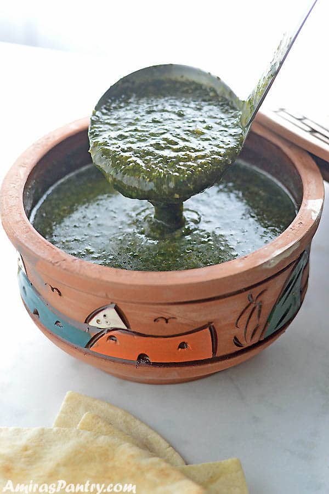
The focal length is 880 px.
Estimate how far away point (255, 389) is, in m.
0.53
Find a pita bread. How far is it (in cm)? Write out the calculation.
Pixel: (118, 421)
Edges: (63, 401), (184, 462)
Span in pixels = √((184 − 63)² + (462 − 401)²) = 136 px
Real span ≈ 7.8 cm
Depth = focal length × real span ÷ span in pixels = 880 × 7.8 ÷ 136 = 50.5 cm
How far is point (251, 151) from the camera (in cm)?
58.6
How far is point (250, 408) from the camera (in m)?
0.52
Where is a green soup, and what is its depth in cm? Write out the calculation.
Pixel: (131, 221)
Edges: (32, 223), (293, 217)
Span in pixels = √((293 − 32)² + (223 − 217)²) = 261 px
Real span ≈ 16.4 cm
Depth = focal length × real span ÷ span in pixels = 880 × 16.4 ÷ 261 = 55.3 cm
